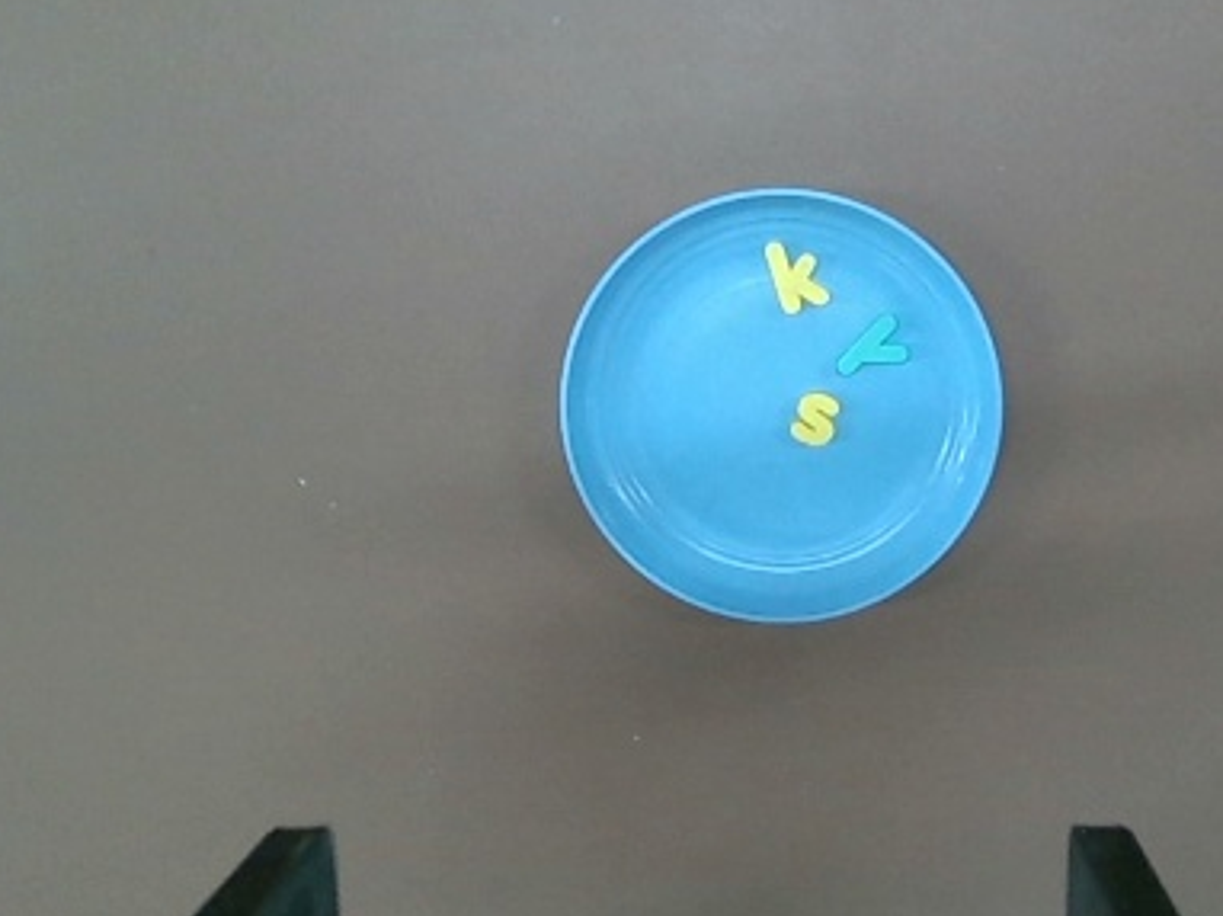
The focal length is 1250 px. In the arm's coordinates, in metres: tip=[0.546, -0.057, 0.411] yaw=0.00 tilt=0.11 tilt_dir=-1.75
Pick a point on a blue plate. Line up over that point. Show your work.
Blue plate: pixel (779, 373)
Where the gripper would land: (780, 347)
Offset right in the image ≈ 0.000 m
Offset up in the image ≈ -0.012 m
Image right, in the arm's axes = (cos(yaw), sin(yaw)) = (cos(0.00), sin(0.00)) = (1.000, 0.000)
Image up, in the arm's axes = (-sin(yaw), cos(yaw)) = (0.000, 1.000)
Move = offset right × image right + offset up × image up = 0.000 × (1.000, 0.000) + (-0.012) × (0.000, 1.000) = (0.000, -0.012) m
Goal = tip + move = (0.546, -0.057) + (0.000, -0.012) = (0.546, -0.069) m
Length of the move = √(0.000² + (-0.012)²) = 0.012 m
Lined up before the move (within 0.02 m)? 0.012 < 0.02, so yes
